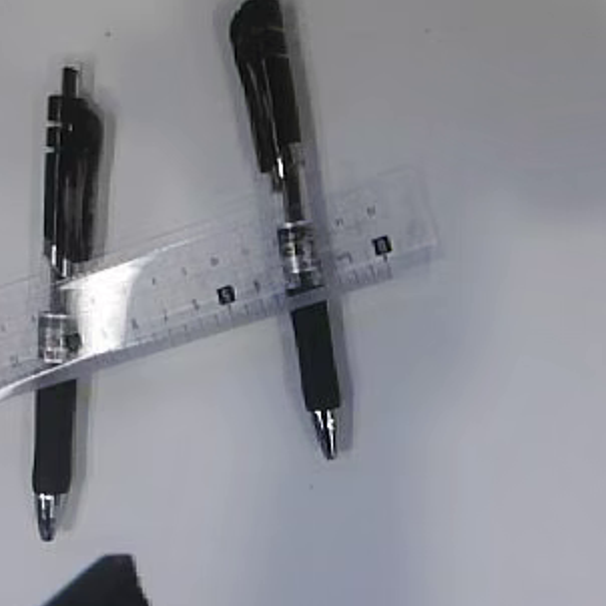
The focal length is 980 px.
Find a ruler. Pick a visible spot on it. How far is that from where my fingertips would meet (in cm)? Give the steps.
Where the fingertips would meet: pixel (403, 580), depth: about 12.1 cm
Ruler: pixel (205, 279), depth: about 30.0 cm
Ahead = object depth - fingertip depth = 30.0 - 12.1 = 17.9 cm
Right of the fingertips: about -6.2 cm
Down from the fingertips: about -5.4 cm
Distance = sqrt(ahead^2 + right^2 + down^2) = sqrt(17.9^2 + (-6.2)^2 + (-5.4)^2) = 19.7 cm
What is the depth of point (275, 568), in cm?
31.7
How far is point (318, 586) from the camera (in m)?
0.316
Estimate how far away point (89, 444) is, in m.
0.319
